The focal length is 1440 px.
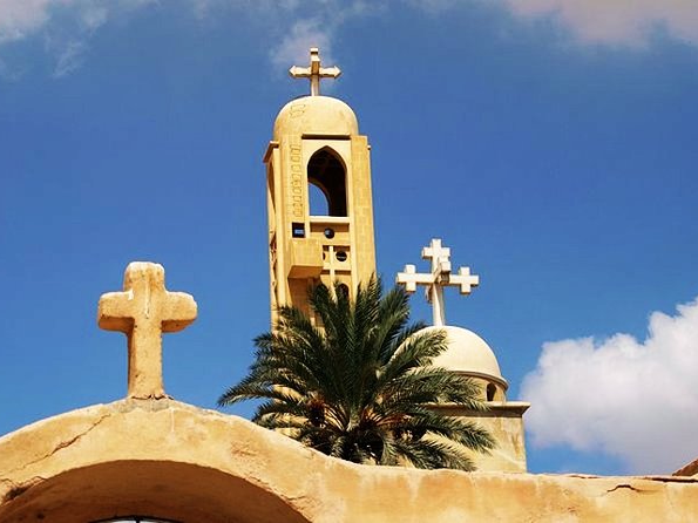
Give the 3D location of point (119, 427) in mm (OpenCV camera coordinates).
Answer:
(-1025, 740, 6417)

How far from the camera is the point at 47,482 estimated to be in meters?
6.35

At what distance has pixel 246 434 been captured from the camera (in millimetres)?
6529

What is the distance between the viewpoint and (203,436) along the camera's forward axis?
6.49 m

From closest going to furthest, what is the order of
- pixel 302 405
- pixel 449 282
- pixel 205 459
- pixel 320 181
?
1. pixel 205 459
2. pixel 302 405
3. pixel 449 282
4. pixel 320 181

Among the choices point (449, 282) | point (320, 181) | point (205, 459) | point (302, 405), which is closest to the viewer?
point (205, 459)

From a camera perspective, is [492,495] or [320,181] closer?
[492,495]

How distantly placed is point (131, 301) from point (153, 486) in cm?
97

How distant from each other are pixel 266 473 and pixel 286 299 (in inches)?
951

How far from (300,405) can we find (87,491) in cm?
1318

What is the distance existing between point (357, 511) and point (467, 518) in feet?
1.78

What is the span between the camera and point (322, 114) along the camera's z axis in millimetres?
32810

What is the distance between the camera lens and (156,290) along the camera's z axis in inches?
265

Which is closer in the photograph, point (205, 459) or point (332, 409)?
point (205, 459)

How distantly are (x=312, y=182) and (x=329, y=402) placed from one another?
47.6ft

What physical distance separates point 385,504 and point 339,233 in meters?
25.6

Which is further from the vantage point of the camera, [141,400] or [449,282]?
[449,282]

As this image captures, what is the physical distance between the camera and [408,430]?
67.1ft

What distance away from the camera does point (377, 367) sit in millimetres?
20127

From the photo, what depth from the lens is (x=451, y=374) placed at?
21.1 metres

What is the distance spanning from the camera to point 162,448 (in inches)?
254

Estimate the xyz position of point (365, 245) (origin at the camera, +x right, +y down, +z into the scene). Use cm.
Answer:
(36, -35, 3199)

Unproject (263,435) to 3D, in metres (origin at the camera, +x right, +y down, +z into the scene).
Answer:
(-0.39, 0.79, 6.56)
